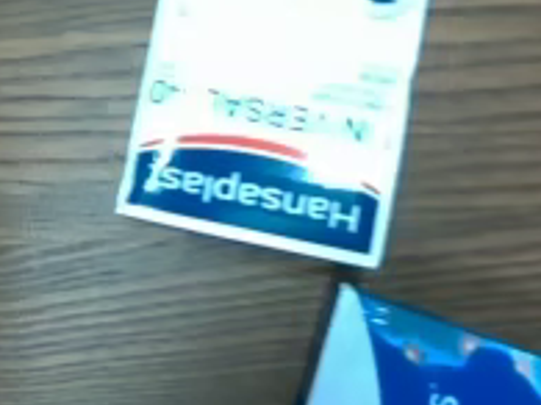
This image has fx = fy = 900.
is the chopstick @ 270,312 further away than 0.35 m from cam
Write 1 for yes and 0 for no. Not in this picture
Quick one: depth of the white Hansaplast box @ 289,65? 0.275 m
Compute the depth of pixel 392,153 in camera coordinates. 0.276 m
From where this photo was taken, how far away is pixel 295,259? 0.312 m
